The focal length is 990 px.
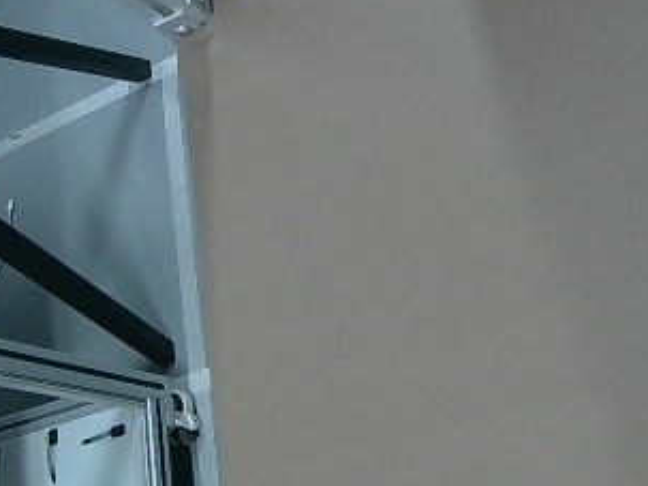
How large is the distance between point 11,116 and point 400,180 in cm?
187.6

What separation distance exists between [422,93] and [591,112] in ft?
0.375

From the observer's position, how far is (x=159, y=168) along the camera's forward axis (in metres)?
2.045

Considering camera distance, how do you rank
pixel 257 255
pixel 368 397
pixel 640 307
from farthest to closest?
pixel 257 255, pixel 368 397, pixel 640 307

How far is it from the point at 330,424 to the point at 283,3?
1.017 feet

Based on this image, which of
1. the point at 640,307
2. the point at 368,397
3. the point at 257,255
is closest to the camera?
the point at 640,307

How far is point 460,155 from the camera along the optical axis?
2.078ft

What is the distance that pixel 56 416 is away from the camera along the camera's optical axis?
1861mm

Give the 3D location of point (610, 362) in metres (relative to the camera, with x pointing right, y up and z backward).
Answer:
(0.160, -0.067, -0.557)

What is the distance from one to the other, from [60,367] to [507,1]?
111.2 centimetres

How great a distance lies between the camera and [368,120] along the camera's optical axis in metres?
0.673

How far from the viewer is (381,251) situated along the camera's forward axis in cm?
64.4

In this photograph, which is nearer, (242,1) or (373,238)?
(373,238)

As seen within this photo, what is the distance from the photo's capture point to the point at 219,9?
0.760 metres

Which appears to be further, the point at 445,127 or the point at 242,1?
the point at 242,1

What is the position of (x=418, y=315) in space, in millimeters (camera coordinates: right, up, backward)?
(59, -45, -621)

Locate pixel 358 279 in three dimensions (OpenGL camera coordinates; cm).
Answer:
(2.2, -2.4, -64.7)

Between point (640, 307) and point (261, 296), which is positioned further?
point (261, 296)

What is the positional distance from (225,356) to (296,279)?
73 mm

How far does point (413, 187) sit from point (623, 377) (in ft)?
0.590

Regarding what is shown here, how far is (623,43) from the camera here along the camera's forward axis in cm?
59.8

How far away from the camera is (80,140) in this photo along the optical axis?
2191 mm

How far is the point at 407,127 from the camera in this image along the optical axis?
2.156 ft
